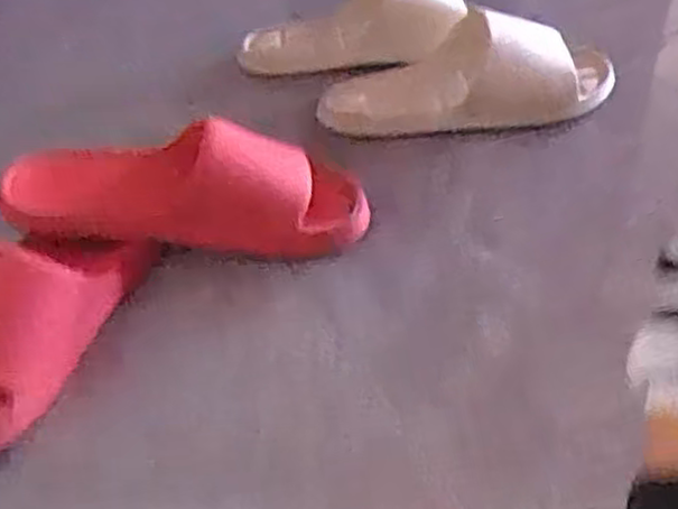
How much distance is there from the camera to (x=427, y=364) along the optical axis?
53.0cm

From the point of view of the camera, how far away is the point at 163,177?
612 millimetres

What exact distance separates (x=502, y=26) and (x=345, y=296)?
33.1cm

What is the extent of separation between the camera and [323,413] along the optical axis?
0.517m

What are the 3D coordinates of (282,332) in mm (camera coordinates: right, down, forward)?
(-39, 55, 562)

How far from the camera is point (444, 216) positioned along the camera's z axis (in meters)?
0.647

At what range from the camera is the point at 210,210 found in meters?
0.605

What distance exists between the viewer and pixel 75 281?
0.540 m

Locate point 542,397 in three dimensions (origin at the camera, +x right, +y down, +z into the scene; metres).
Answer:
(0.127, 0.089, 0.496)

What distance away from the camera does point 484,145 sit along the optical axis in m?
0.715

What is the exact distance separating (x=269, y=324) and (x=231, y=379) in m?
0.050

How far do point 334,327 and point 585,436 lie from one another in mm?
185

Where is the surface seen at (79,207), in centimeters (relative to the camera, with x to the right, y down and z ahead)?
(-19.4, -3.5, 60.0)

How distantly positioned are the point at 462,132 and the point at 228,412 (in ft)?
1.155

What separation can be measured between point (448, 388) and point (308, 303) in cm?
12.4

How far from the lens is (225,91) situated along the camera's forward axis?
81.6 cm

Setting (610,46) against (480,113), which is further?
(610,46)

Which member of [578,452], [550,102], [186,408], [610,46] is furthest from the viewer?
[610,46]

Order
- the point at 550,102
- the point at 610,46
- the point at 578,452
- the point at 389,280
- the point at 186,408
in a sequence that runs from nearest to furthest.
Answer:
1. the point at 578,452
2. the point at 186,408
3. the point at 389,280
4. the point at 550,102
5. the point at 610,46

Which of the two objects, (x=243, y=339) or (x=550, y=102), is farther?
(x=550, y=102)

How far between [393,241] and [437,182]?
0.087 meters

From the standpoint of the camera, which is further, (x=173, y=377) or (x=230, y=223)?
(x=230, y=223)

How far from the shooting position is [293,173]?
616 millimetres
